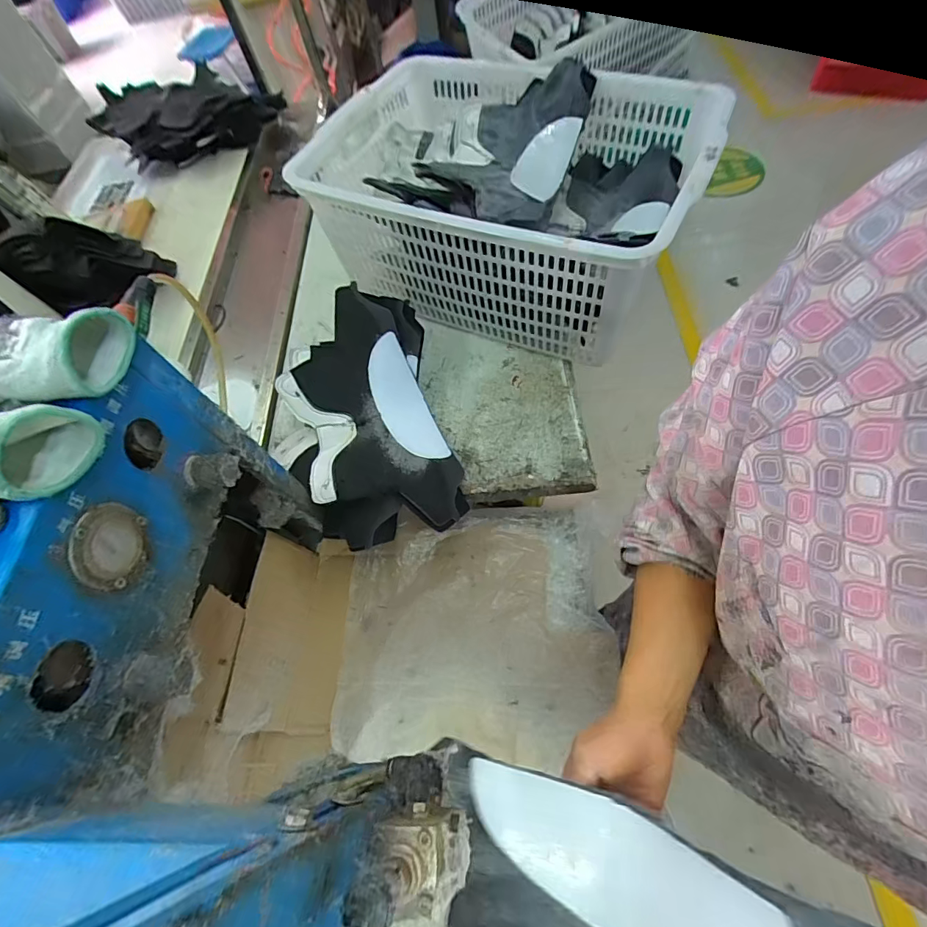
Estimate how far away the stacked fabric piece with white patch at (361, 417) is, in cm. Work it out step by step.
Edge pixels: (352, 283), (422, 520)
Real size ~ 36.8 cm
Apparent size = sqrt((422 - 352)**2 + (520 - 283)**2) = 247 px
Focal length ~ 450 px
Distance from the camera = focal length * real size / apparent size = 450 * 36.8 / 247 = 67.0 cm
